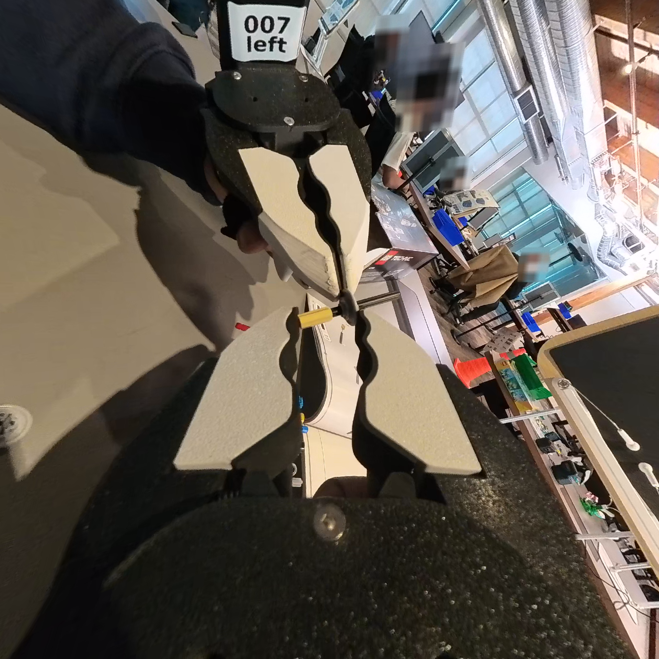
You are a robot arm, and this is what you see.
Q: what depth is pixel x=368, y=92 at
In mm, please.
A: Approximately 3490 mm.
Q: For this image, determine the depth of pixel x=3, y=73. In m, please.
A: Approximately 0.177 m.
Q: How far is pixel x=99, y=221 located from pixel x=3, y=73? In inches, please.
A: Approximately 3.9 in.
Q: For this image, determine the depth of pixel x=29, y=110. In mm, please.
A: Approximately 194 mm.
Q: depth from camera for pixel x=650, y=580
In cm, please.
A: Approximately 130.5 cm.
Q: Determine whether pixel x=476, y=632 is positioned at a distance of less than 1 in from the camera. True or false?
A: False.
